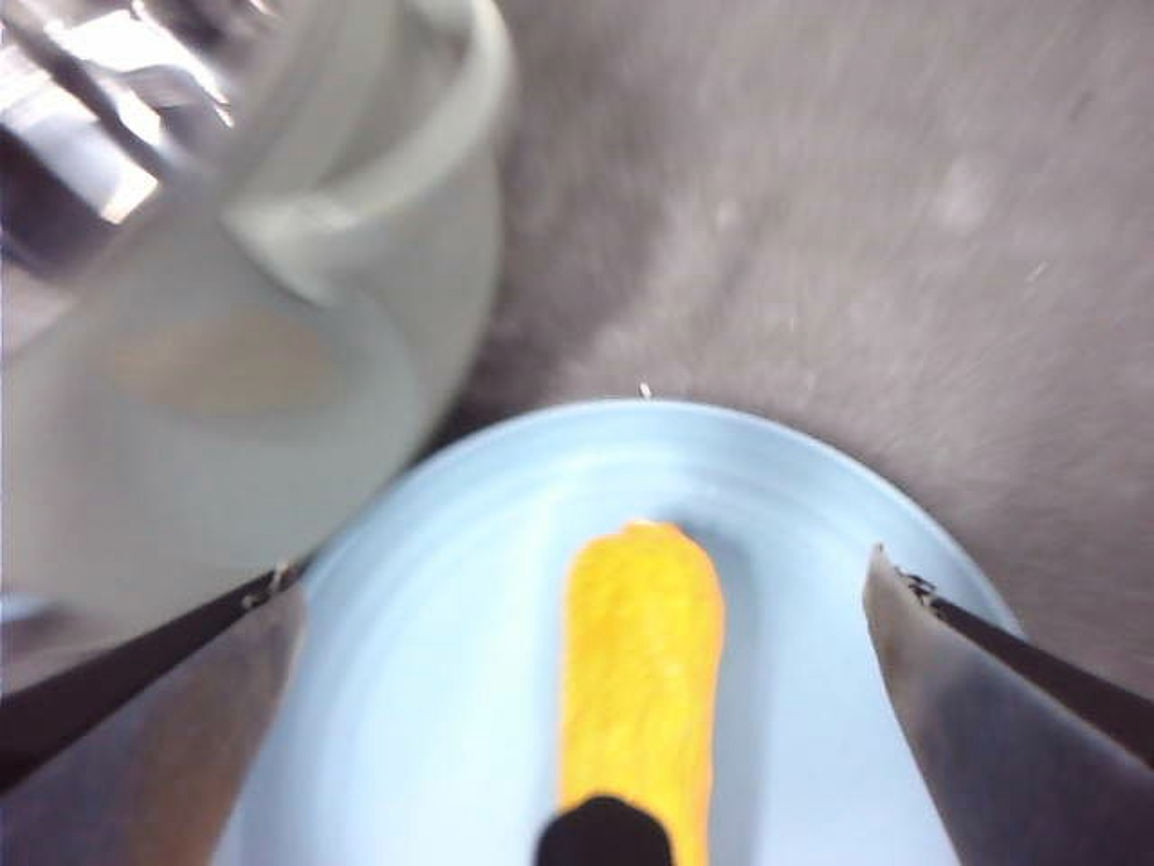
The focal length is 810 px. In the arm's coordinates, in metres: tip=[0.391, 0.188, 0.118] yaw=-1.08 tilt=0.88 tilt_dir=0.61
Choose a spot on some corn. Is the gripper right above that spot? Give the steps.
Corn: at (641, 670)
Going straight down, the gripper lands at: (626, 677)
Gap right in the picture: about 0.003 m
Gap up in the picture: about 0.002 m
Picture right, in the arm's axes = (cos(yaw), sin(yaw)) = (cos(-1.08), sin(-1.08)) = (0.471, -0.882)
Picture up, in the arm's axes = (-sin(yaw), cos(yaw)) = (0.882, 0.471)
Move = gap right * picture right + gap up * picture up = 0.003 * (0.471, -0.882) + 0.002 * (0.882, 0.471) = (0.003, -0.002) m
Target = tip + move = (0.391, 0.188) + (0.003, -0.002) = (0.394, 0.186) m
Distance to move = sqrt(0.003^2 + (-0.002)^2) = 0.004 m
Lined up (within 0.02 m)? 0.004 < 0.02, so yes
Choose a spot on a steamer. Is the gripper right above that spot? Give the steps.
Steamer: at (273, 361)
Going straight down, the gripper lands at: (626, 677)
Gap right in the picture: about -0.071 m
Gap up in the picture: about 0.055 m
Picture right, in the arm's axes = (cos(yaw), sin(yaw)) = (cos(-1.08), sin(-1.08)) = (0.471, -0.882)
Picture up, in the arm's axes = (-sin(yaw), cos(yaw)) = (0.882, 0.471)
Move = gap right * picture right + gap up * picture up = -0.071 * (0.471, -0.882) + 0.055 * (0.882, 0.471) = (0.015, 0.089) m
Target = tip + move = (0.391, 0.188) + (0.015, 0.089) = (0.406, 0.277) m
Distance to move = sqrt(0.015^2 + 0.089^2) = 0.090 m
Lined up (within 0.02 m)? 0.090 >= 0.02, so no
